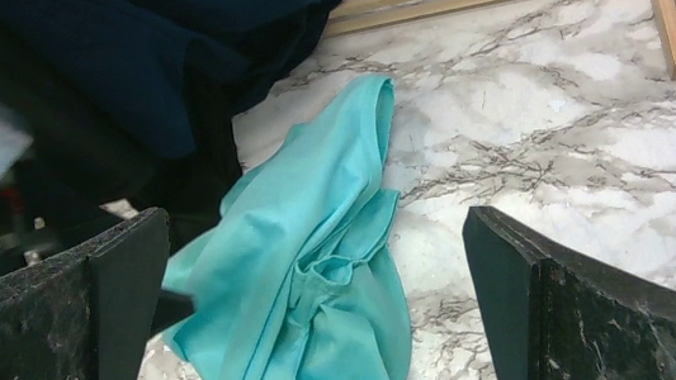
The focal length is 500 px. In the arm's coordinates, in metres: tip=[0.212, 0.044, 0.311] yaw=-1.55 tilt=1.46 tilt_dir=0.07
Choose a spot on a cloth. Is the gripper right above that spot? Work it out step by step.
Cloth: pixel (296, 337)
Where the gripper would land: (489, 369)
Offset right in the image ≈ -0.147 m
Offset up in the image ≈ 0.030 m
Image right, in the arm's axes = (cos(yaw), sin(yaw)) = (cos(-1.55), sin(-1.55)) = (0.021, -1.000)
Image up, in the arm's axes = (-sin(yaw), cos(yaw)) = (1.000, 0.021)
Move = offset right × image right + offset up × image up = -0.147 × (0.021, -1.000) + 0.030 × (1.000, 0.021) = (0.027, 0.148) m
New position = tip + move = (0.212, 0.044) + (0.027, 0.148) = (0.239, 0.192) m
Length of the move = √(0.027² + 0.148²) = 0.150 m
Lined up (within 0.02 m)? 0.150 ≥ 0.02, so no
